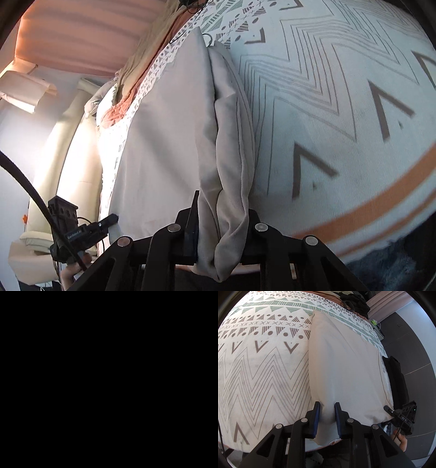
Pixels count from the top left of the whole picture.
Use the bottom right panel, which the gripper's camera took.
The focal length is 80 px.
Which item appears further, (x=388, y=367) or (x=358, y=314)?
(x=358, y=314)

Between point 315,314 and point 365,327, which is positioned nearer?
point 315,314

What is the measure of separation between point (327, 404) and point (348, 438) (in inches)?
2.46

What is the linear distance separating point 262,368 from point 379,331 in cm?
186.6

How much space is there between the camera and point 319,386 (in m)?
0.135

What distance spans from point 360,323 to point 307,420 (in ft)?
2.664

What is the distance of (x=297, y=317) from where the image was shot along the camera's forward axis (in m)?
0.230

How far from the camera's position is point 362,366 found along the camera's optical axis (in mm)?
266

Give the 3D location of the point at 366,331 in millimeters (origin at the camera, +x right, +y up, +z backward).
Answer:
(337, 426, -542)

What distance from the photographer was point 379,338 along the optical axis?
1.282 metres

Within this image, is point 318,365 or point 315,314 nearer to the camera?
point 318,365

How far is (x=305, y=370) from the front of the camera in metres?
0.179

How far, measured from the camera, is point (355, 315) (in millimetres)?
579

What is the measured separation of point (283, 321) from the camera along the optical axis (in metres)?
0.195

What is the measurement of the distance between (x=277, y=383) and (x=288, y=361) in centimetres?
5.4

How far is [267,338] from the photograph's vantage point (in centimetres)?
15.3

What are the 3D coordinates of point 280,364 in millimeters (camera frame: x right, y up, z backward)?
(-96, 40, -154)
